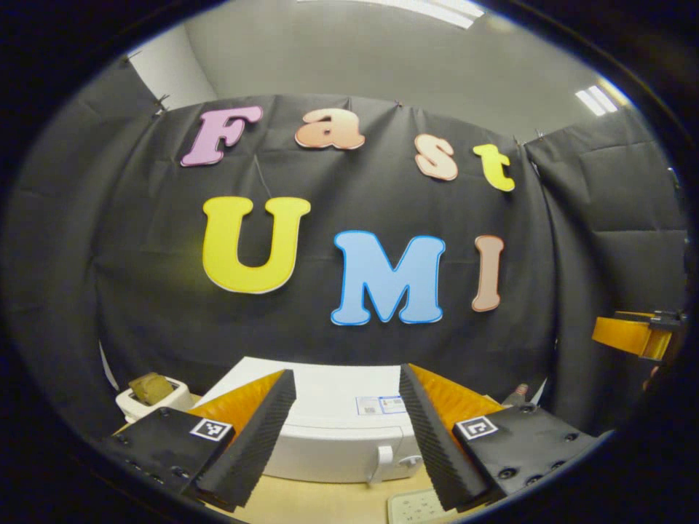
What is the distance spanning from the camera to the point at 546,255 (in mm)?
804

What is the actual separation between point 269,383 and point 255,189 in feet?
2.404

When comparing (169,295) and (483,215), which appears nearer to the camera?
(169,295)

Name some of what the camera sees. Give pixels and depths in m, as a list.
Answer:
- white microwave oven (338, 437): 0.263 m
- white toaster (177, 399): 0.352 m

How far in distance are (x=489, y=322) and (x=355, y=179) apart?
2.600 feet

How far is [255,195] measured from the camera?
69.7cm

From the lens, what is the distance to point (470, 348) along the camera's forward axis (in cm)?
74.5

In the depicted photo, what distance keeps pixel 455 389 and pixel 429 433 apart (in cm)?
3.9

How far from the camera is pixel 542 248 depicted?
80.9cm

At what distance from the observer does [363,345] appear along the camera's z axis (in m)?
0.690

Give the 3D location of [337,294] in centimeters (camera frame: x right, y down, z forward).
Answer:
(-3.6, 11.2, 69.8)

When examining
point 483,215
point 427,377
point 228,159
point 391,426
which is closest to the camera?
point 427,377

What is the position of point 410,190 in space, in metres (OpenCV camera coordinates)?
(0.217, -0.291, 0.776)

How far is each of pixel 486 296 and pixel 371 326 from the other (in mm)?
470

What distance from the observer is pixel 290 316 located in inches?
25.98

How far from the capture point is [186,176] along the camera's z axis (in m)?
0.645

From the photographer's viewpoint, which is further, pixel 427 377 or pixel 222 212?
pixel 222 212

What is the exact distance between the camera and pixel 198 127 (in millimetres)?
685
